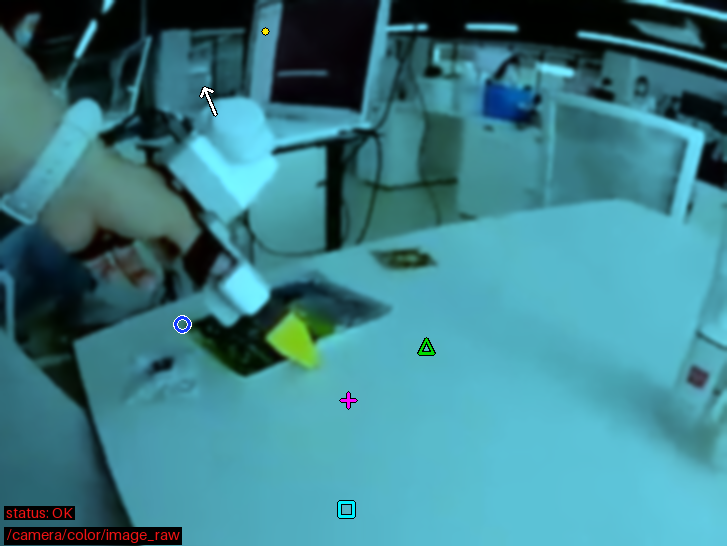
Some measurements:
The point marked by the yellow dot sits 79.3 cm from the camera.
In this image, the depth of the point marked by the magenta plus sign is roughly 30.5 cm.
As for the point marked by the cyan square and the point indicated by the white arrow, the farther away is the point indicated by the white arrow.
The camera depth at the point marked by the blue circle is 40.2 cm.
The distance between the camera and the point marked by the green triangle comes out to 36.9 cm.
